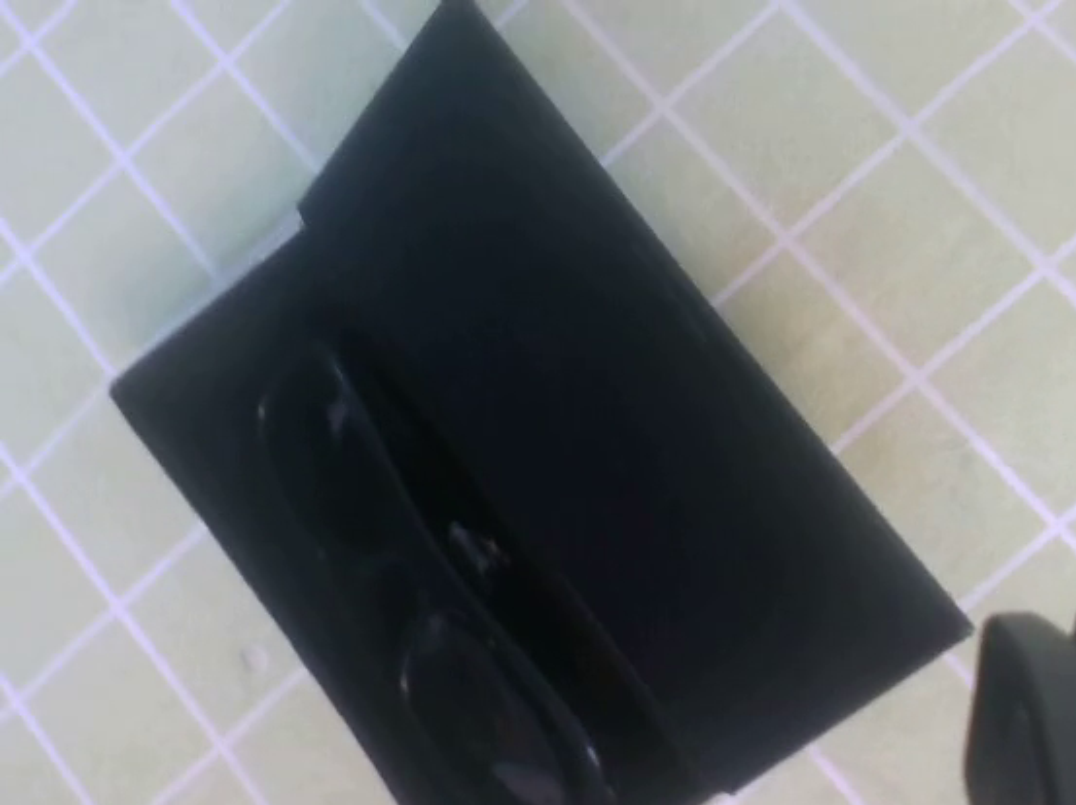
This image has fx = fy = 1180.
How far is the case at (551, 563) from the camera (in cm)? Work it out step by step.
Physical span ≈ 16.1 cm
Edges: (291, 239), (734, 791)
Span in the image = √((734 - 291)² + (791 - 239)²) = 708 px
Distance = focal length × physical span / span in the image = 1180 × 16.1 / 708 = 26.8 cm
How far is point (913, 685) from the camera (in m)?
0.28
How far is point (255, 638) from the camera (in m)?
0.30
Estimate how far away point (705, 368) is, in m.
0.24
